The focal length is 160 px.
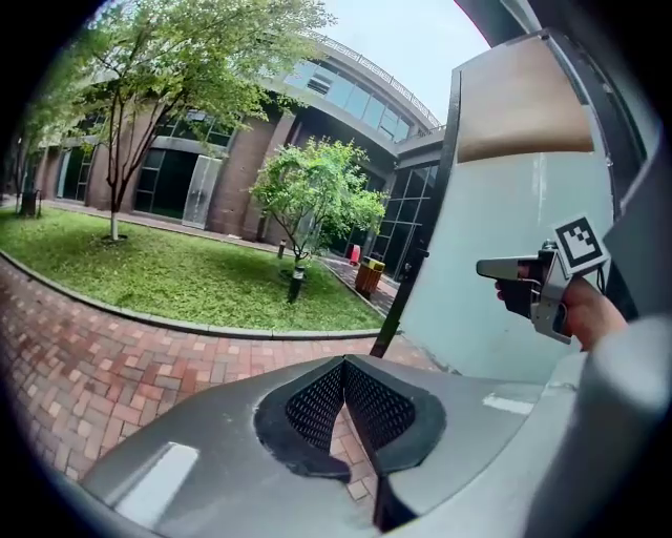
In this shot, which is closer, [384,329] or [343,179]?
[384,329]

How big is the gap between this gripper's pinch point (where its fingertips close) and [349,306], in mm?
2560

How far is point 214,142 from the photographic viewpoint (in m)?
3.715

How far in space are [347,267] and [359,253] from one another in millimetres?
1396

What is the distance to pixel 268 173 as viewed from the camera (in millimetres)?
2278

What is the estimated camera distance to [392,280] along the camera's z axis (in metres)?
5.690

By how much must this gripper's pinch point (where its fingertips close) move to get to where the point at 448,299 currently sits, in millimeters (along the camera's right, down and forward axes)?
(393, 57, 396)

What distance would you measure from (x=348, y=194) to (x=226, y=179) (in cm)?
466.9

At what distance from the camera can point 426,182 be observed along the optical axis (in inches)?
193.89

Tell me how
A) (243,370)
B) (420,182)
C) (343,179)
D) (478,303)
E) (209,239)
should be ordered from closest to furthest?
(478,303) → (243,370) → (343,179) → (209,239) → (420,182)

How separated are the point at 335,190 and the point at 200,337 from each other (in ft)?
8.535

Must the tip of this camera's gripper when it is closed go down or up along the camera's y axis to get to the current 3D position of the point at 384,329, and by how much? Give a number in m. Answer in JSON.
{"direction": "down", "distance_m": 0.256}

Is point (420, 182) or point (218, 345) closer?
point (218, 345)

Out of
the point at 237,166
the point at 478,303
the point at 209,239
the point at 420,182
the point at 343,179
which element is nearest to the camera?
the point at 478,303

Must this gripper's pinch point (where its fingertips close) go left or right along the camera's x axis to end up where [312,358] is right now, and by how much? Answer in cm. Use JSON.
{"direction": "left", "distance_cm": 24.7}

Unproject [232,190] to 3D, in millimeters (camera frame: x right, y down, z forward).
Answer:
(-3652, -2720, 4515)

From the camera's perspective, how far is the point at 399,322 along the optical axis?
27.60 inches

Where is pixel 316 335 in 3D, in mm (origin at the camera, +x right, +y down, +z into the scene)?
(-234, 697, 1587)

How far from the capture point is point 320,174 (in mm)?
2115

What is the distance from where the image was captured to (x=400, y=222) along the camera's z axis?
5.832m

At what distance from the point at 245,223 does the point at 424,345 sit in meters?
5.821

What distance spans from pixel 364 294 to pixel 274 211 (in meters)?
2.461

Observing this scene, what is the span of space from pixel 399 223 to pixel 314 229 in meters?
4.089

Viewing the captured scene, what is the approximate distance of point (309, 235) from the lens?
3.088 metres

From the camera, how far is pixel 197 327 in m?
1.068

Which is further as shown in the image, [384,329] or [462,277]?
[384,329]

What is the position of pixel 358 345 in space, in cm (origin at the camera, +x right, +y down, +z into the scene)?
(22.5, 86.3, 169.9)
